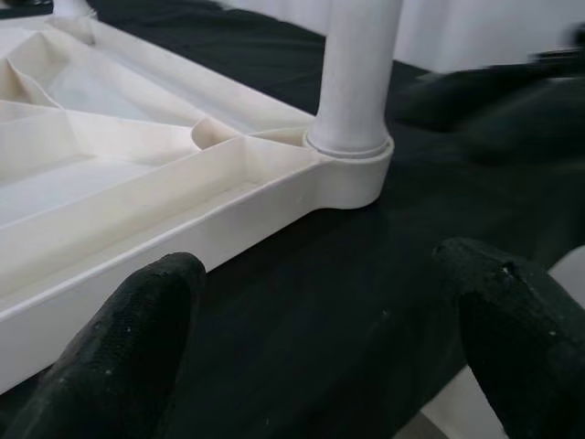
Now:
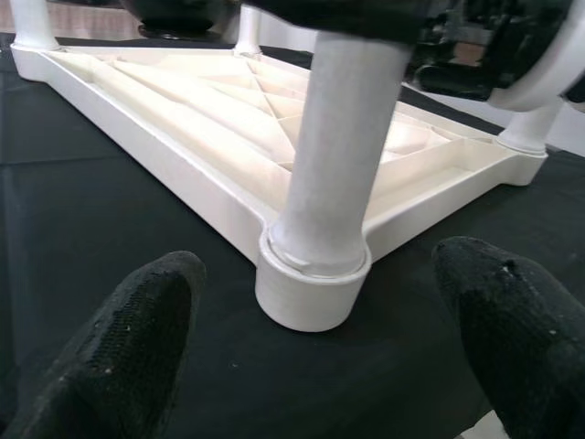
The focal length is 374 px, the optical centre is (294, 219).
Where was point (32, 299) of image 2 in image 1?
out of view
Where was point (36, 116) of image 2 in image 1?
out of view
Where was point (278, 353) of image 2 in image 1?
out of view
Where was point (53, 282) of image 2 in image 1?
out of view
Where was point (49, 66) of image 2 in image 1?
out of view
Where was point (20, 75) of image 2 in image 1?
out of view
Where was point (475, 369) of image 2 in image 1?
on the gripper
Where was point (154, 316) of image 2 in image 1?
on the gripper
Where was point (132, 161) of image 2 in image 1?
out of view
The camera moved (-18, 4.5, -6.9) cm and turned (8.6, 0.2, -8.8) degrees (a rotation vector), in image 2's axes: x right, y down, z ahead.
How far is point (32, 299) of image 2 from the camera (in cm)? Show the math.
In image 1: out of view, so can't triangulate
Estimated depth ≈ 17.0 cm
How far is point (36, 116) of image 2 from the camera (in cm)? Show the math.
In image 1: out of view, so can't triangulate
Estimated depth ≈ 33.8 cm
